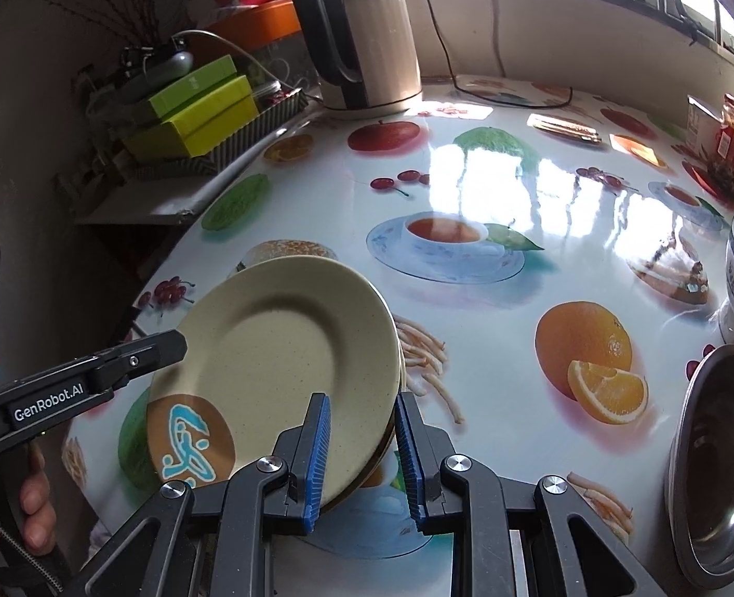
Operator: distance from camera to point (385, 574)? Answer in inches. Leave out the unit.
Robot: 4.1
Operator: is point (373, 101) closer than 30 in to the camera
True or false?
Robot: true
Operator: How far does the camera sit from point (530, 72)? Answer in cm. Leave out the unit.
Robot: 42.3
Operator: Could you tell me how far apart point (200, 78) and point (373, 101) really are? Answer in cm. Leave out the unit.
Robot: 26.6
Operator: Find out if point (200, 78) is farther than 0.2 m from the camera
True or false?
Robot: true
